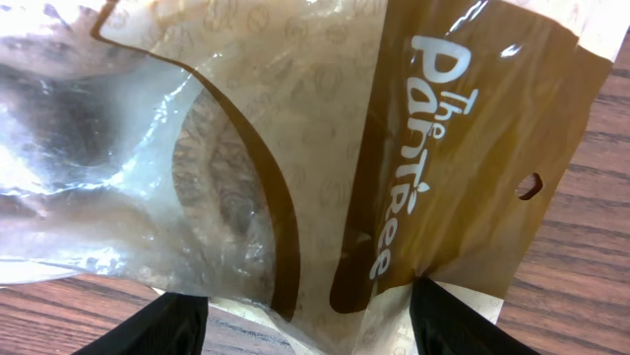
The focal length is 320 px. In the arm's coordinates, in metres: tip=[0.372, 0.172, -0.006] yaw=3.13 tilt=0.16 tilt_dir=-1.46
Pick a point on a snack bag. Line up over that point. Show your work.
Snack bag: at (270, 153)
Going straight down, the gripper lands at: (311, 293)
Error right in the picture ≈ -0.010 m
Error up in the picture ≈ 0.044 m
Picture right, in the arm's axes = (cos(yaw), sin(yaw)) = (cos(3.13), sin(3.13)) = (-1.000, 0.012)
Picture up, in the arm's axes = (-sin(yaw), cos(yaw)) = (-0.012, -1.000)
Move = error right × picture right + error up × picture up = -0.010 × (-1.000, 0.012) + 0.044 × (-0.012, -1.000) = (0.009, -0.044) m
Target = tip + move = (0.372, 0.172) + (0.009, -0.044) = (0.381, 0.128) m
Distance to move = √(0.009² + (-0.044)²) = 0.045 m
Lined up to begin with (within 0.02 m)? 0.045 ≥ 0.02, so no
